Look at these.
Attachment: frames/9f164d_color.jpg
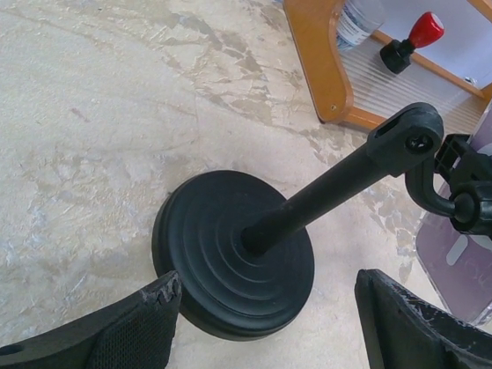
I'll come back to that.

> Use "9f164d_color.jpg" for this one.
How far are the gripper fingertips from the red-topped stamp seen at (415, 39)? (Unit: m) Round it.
About 0.44 m.
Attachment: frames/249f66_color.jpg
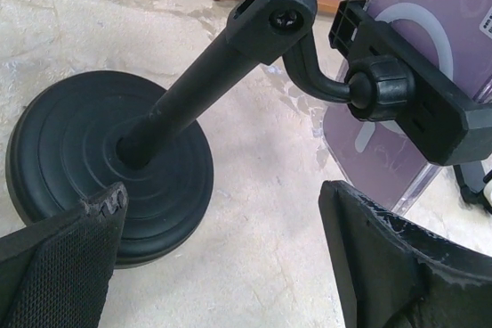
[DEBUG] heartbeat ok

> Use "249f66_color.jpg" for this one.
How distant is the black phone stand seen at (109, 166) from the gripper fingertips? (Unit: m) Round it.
About 0.08 m.
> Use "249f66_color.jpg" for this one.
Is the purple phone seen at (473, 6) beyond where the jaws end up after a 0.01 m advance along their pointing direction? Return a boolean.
True
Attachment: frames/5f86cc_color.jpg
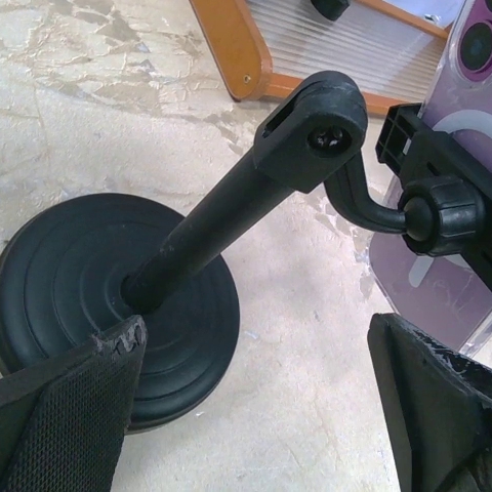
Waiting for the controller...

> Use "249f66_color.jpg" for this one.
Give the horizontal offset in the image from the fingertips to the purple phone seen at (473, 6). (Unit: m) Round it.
0.08 m right.
